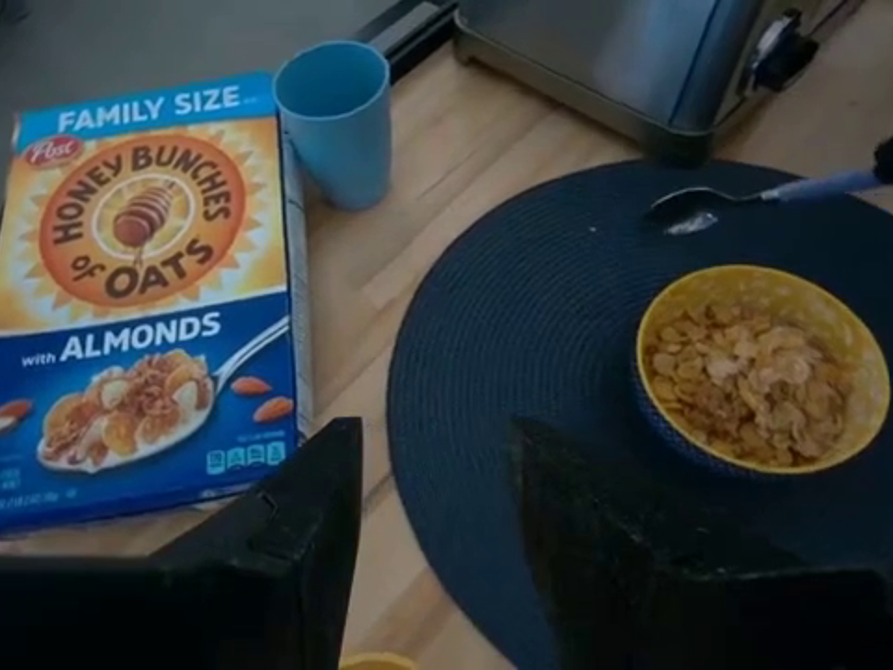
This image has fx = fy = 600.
Q: Which direction, left or right, aligns the end effector with the blue cup @ (335, 77)?
A: Left
Q: Sideways adjustment for the small bowl @ (799, 304)?
A: 22 centimetres right
Q: Checking alignment with the cereal box @ (136, 406): does the arm go left or right?
A: Left
Q: camera view, up or down, to get the fingers pointed at the blue cup @ (335, 77)
A: Up
